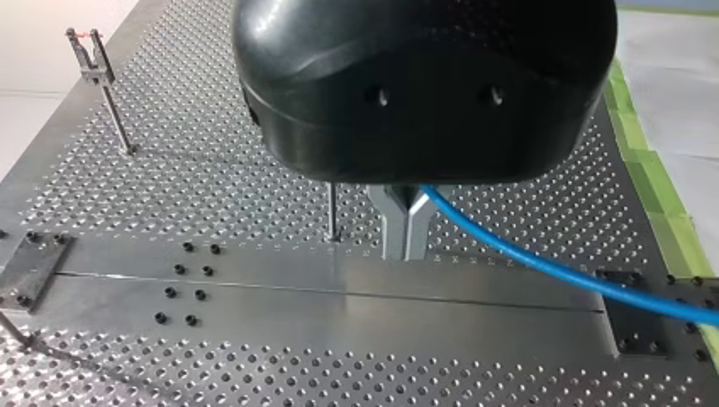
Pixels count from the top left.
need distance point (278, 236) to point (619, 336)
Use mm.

About 371mm apart.

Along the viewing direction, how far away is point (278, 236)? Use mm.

Estimated at 588mm.

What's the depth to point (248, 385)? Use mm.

It's about 473mm away.

